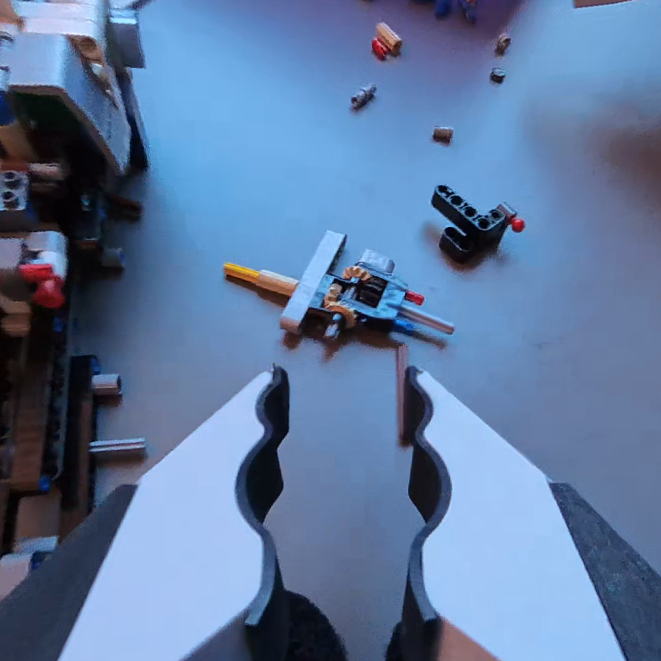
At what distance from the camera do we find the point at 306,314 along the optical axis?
0.671 feet

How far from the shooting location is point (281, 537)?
163 mm

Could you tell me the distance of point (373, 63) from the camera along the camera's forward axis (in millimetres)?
312

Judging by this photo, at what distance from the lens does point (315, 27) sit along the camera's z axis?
323 millimetres

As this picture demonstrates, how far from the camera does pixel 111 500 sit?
88mm

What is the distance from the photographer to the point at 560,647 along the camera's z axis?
0.059 metres

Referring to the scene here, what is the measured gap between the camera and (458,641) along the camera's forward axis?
6.1 cm

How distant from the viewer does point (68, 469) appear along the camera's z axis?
163 mm

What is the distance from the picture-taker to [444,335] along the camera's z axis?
215 millimetres
